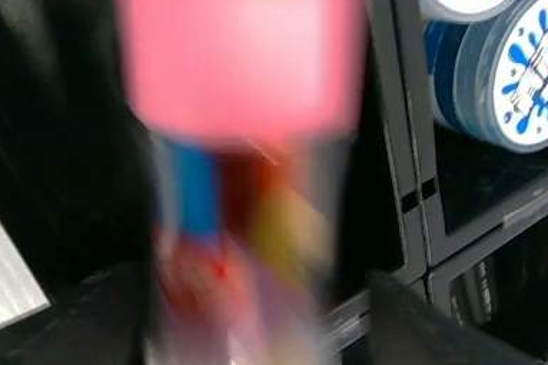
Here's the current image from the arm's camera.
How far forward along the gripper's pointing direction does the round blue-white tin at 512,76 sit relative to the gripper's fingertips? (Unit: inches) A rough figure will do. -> 3 in
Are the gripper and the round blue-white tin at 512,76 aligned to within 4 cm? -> No
